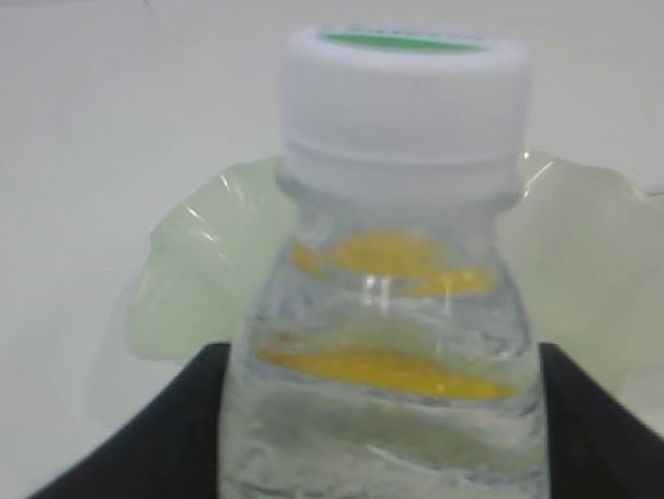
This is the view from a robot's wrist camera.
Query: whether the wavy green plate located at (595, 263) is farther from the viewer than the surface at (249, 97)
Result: no
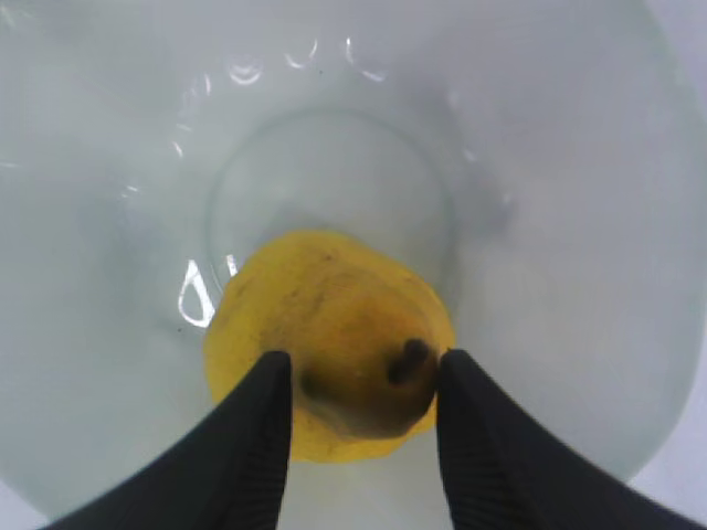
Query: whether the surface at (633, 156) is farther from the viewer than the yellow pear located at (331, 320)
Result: yes
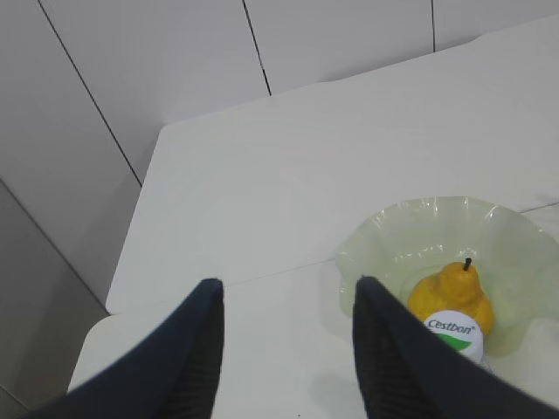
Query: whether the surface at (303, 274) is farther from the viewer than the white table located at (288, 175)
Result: no
